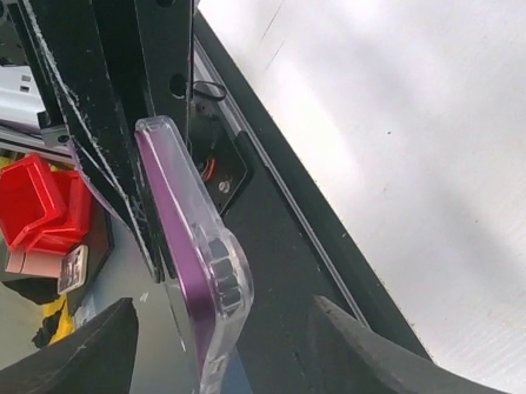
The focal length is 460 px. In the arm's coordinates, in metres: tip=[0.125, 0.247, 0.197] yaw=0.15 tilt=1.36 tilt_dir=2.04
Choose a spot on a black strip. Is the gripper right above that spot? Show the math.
Black strip: pixel (385, 319)
Going straight down, the gripper lands at: (506, 340)
Error right in the picture ≈ -0.077 m
Error up in the picture ≈ 0.023 m
Picture right, in the arm's axes = (cos(yaw), sin(yaw)) = (cos(0.15), sin(0.15)) = (0.989, 0.149)
Picture up, in the arm's axes = (-sin(yaw), cos(yaw)) = (-0.149, 0.989)
Move = error right × picture right + error up × picture up = -0.077 × (0.989, 0.149) + 0.023 × (-0.149, 0.989) = (-0.080, 0.011) m
Goal = tip + move = (0.125, 0.247) + (-0.080, 0.011) = (0.045, 0.258) m
Distance to move = √((-0.080)² + 0.011²) = 0.081 m
Lined up (within 0.02 m)? 0.081 ≥ 0.02, so no
